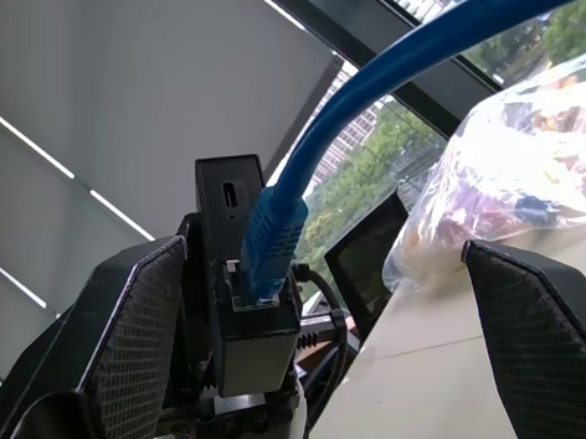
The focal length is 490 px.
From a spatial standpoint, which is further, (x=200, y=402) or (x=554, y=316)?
(x=200, y=402)

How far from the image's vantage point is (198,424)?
0.528ft

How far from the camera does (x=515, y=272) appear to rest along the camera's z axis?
8.2cm

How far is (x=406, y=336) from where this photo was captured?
1.886ft

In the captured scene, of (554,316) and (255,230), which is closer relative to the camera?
(554,316)

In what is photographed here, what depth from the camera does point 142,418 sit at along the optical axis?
0.241 ft

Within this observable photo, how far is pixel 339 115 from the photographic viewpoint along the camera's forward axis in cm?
7.5

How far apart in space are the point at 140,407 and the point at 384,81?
60 mm

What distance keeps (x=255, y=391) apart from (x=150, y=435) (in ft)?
0.201

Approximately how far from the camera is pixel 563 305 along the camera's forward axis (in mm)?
70

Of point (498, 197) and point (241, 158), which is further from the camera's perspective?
point (498, 197)

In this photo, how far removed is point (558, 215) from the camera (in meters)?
0.418

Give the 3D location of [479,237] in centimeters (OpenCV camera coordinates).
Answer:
(18.5, 1.8, 48.6)

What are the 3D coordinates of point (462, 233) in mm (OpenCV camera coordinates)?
(171, 15, 496)

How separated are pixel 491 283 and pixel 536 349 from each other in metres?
0.019

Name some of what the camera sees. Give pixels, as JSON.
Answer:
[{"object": "blue Ethernet cable", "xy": [419, 66]}]

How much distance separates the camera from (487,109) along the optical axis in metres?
0.558

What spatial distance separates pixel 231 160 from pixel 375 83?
0.090 m
